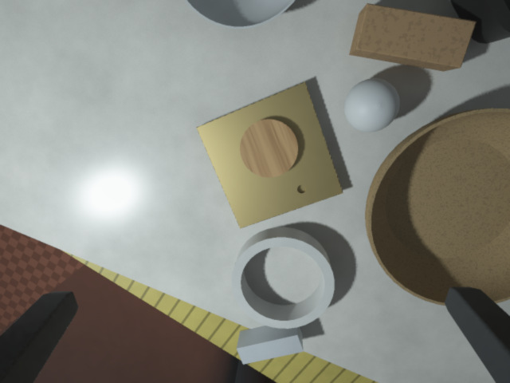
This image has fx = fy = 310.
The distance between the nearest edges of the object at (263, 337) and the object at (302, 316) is 0.8 cm.
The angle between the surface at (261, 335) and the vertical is 0°.
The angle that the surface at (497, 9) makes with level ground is 1°.
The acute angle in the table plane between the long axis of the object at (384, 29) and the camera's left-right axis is 10°.
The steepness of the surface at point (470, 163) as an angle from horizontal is 0°.
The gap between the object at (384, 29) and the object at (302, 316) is 15.5 cm.
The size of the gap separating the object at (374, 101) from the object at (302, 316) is 10.3 cm.
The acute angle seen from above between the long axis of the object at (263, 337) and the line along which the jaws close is 18°.
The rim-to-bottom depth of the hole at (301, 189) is 0.4 cm.
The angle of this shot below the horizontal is 74°.
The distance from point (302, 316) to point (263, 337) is 4.8 cm.
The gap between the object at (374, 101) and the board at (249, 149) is 2.1 cm.
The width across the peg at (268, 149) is 4.8 cm.
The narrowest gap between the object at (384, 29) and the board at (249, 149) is 4.0 cm.
